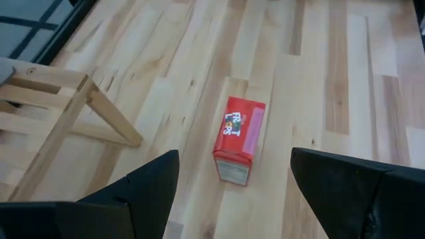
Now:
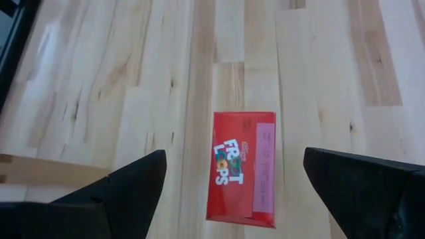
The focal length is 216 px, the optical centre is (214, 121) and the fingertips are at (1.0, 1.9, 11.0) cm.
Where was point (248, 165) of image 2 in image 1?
[244, 127]
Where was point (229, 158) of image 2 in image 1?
[234, 121]
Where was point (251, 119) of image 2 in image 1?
[251, 104]
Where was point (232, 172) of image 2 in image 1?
[234, 129]
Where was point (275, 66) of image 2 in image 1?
[269, 89]
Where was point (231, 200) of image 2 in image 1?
[230, 143]
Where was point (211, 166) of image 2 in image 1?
[222, 124]
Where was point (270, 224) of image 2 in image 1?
[250, 161]
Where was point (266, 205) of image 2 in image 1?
[250, 150]
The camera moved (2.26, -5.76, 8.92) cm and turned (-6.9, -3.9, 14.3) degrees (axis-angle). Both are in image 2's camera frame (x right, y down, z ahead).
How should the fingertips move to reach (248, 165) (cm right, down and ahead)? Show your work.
In image 1: (244, 127)
Lens distortion: small
Without the rotation = (244, 127) rotated by (6.9, 3.9, -14.3) degrees = (257, 91)
Disparity in y = 91 - 165 = -74 px
Pixels from centre = 91 - 121 = -30 px
Depth = (focal length · move down - pixels from centre · move ahead) / disparity = (216 · (-5.76) - (-30) · 8.92) / (-74) = (-1244.16 - (-267.6)) / (-74) = -976.56 / (-74) = 13.2 cm
Right of the camera = (x - centre x) · depth / focal length = (248 - 214) · 13.2 / 216 = 2.1 cm
Down from the camera = (y - centre y) · depth / focal length = (165 - 121) · 13.2 / 216 = 2.7 cm
Offset = (right, down, depth) - fingertips = (2.1, 2.7, 13.2) - (1.0, 1.9, 11.0) = (1.1, 0.8, 2.2) cm
Would closing now pinch that exact spot? no
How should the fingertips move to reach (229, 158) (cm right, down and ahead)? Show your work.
In image 1: (234, 121)
Lens distortion: small
Without the rotation = (234, 121) rotated by (6.9, 3.9, -14.3) degrees = (245, 88)
Disparity in y = 88 - 158 = -70 px
Pixels from centre = 88 - 121 = -33 px
Depth = (focal length · move down - pixels from centre · move ahead) / disparity = (216 · (-5.76) - (-33) · 8.92) / (-70) = (-1244.16 - (-294.36)) / (-70) = -949.8 / (-70) = 13.6 cm
Right of the camera = (x - centre x) · depth / focal length = (229 - 214) · 13.6 / 216 = 0.9 cm
Down from the camera = (y - centre y) · depth / focal length = (158 - 121) · 13.6 / 216 = 2.3 cm
Offset = (right, down, depth) - fingertips = (0.9, 2.3, 13.6) - (1.0, 1.9, 11.0) = (-0.1, 0.4, 2.6) cm
Would closing now pinch that exact spot? no
